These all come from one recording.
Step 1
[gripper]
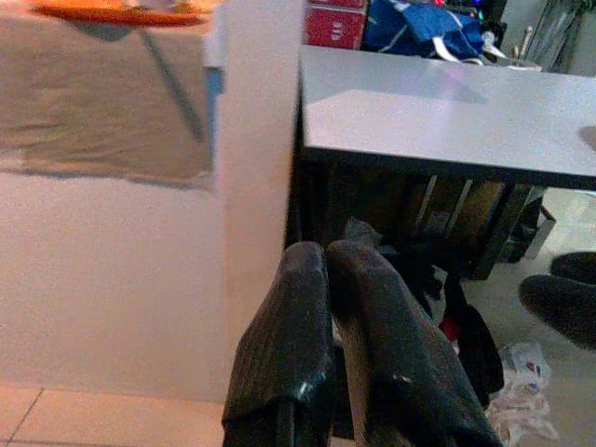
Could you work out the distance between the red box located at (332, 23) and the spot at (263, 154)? approx. 60.8 centimeters
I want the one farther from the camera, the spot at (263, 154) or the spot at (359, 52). the spot at (359, 52)
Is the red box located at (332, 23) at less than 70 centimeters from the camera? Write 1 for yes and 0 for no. 0
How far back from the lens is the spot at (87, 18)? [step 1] approx. 39.7 centimeters
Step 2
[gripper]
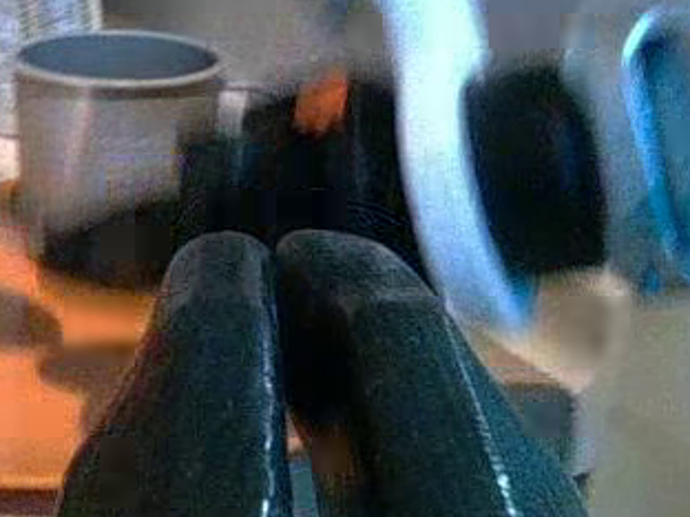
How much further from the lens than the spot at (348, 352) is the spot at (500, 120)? approx. 9.3 centimeters
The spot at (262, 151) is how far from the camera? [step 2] approx. 19.4 centimeters
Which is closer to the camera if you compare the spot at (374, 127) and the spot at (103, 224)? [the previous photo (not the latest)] the spot at (374, 127)
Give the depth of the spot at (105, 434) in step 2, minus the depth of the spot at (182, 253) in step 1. -53.9 centimeters
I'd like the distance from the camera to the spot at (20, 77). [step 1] approx. 43.5 centimeters
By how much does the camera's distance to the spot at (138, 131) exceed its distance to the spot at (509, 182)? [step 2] approx. 10.8 centimeters
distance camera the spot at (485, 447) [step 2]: approx. 6.6 centimeters
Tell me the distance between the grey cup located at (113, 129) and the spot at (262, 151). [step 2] approx. 9.7 centimeters
